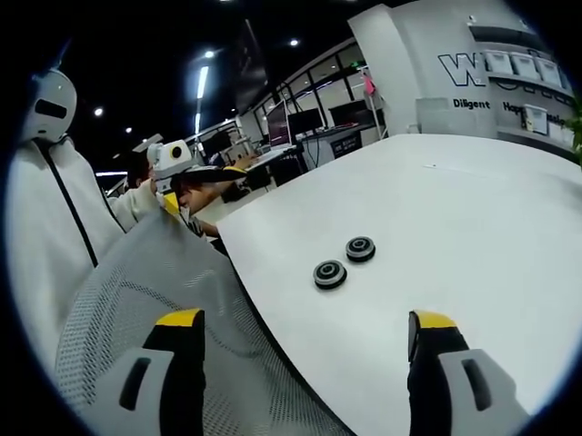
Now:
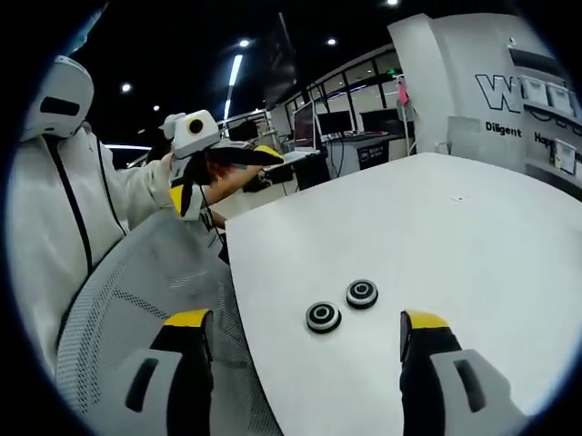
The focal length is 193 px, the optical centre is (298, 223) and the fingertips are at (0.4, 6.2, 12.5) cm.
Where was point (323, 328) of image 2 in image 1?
[331, 283]
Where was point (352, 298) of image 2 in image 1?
[351, 252]
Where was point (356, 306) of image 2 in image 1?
[356, 259]
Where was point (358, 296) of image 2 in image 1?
[357, 250]
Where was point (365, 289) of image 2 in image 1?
[362, 243]
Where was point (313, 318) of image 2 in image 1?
[320, 275]
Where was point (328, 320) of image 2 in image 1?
[334, 275]
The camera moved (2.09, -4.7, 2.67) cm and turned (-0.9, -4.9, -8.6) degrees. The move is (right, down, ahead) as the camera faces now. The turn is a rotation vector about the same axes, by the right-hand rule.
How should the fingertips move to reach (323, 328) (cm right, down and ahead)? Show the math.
Match in image 1: (331, 283)
Lens distortion: too large to triangulate
Estimated depth ≈ 20.1 cm
Right of the camera ≈ 2.9 cm
Down from the camera ≈ 12.4 cm
Offset = (right, down, depth) − fingertips = (2.9, 12.4, 20.1) − (0.4, 6.2, 12.5) = (2.5, 6.2, 7.6) cm
Would closing now pinch that exact spot? no
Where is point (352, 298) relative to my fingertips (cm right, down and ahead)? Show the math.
Match in image 1: (351, 252)
Lens distortion: too large to triangulate
Estimated depth ≈ 22.7 cm
Right of the camera ≈ 6.8 cm
Down from the camera ≈ 9.7 cm
Offset = (right, down, depth) − fingertips = (6.8, 9.7, 22.7) − (0.4, 6.2, 12.5) = (6.4, 3.5, 10.2) cm
Would closing now pinch that exact spot? no
